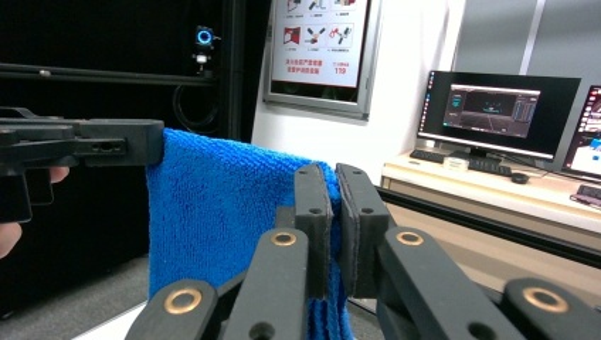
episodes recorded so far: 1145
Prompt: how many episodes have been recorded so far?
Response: 1145 episodes

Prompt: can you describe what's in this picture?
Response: a dark gripper pinches a blue cloth while another gripper-like device holds its other end, with a wall poster and computer monitors on a desk in the background.

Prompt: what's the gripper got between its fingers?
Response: a blue towel

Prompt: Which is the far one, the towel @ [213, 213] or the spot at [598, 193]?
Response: the spot at [598, 193]

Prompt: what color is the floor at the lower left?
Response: grey

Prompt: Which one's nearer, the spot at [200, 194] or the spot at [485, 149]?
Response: the spot at [200, 194]

